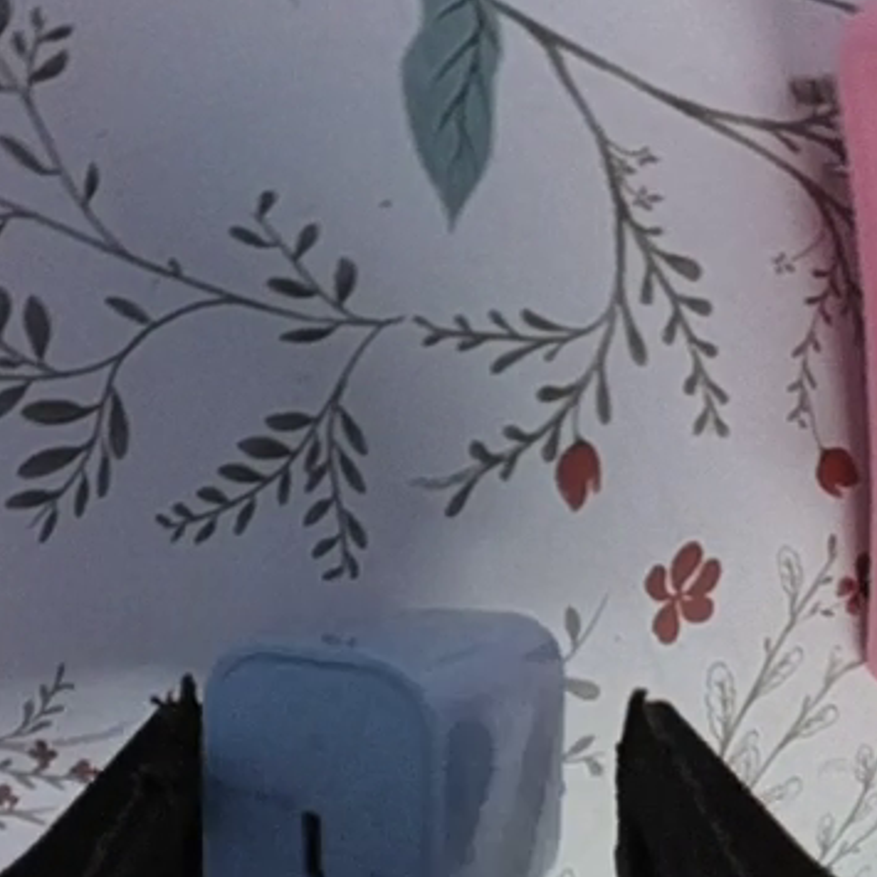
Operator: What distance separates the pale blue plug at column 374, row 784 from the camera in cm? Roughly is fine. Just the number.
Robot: 8
